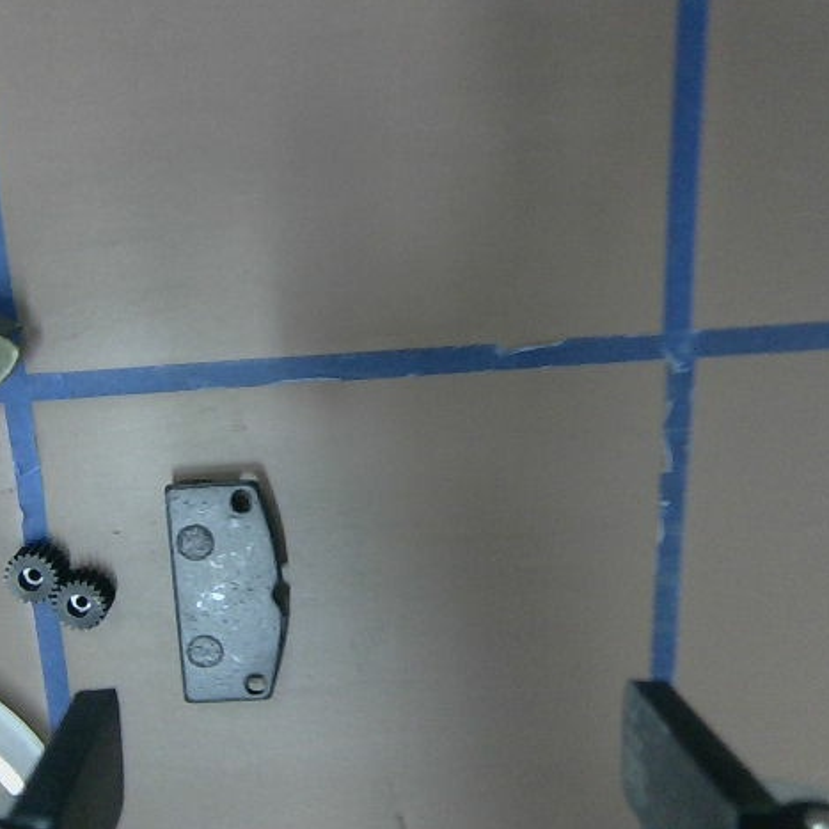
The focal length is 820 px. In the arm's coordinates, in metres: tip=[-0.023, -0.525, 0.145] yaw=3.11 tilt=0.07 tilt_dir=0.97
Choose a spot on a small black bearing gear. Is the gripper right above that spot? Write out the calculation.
Small black bearing gear: at (80, 600)
Going straight down, the gripper lands at: (353, 491)
Gap right in the image ≈ -0.106 m
Gap up in the image ≈ -0.041 m
Image right, in the arm's axes = (cos(yaw), sin(yaw)) = (cos(3.11), sin(3.11)) = (-1.000, 0.032)
Image up, in the arm's axes = (-sin(yaw), cos(yaw)) = (-0.032, -1.000)
Move = gap right × image right + gap up × image up = -0.106 × (-1.000, 0.032) + (-0.041) × (-0.032, -1.000) = (0.107, 0.038) m
New position = tip + move = (-0.023, -0.525) + (0.107, 0.038) = (0.084, -0.487) m
Length of the move = √(0.107² + 0.038²) = 0.114 m
Lined up (within 0.02 m)? 0.114 ≥ 0.02, so no
